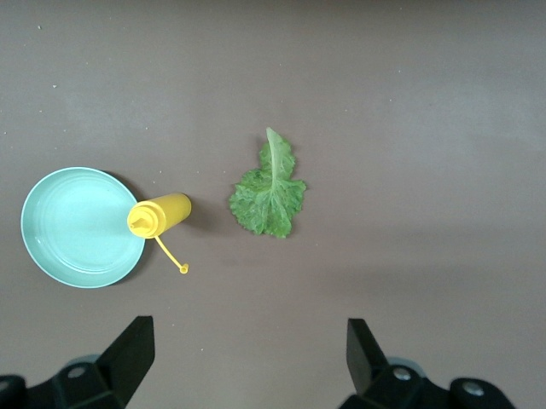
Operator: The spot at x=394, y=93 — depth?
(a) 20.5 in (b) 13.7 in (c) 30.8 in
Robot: a
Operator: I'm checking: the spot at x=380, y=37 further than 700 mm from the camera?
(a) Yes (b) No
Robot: b
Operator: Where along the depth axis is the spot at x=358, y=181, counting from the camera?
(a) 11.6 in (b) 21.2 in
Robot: b
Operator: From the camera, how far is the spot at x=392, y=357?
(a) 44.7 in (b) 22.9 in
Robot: b
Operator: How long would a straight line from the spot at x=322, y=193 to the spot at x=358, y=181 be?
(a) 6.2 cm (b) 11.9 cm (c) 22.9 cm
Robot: a
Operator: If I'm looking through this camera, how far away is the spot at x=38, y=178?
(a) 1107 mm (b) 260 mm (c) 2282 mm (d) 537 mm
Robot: d
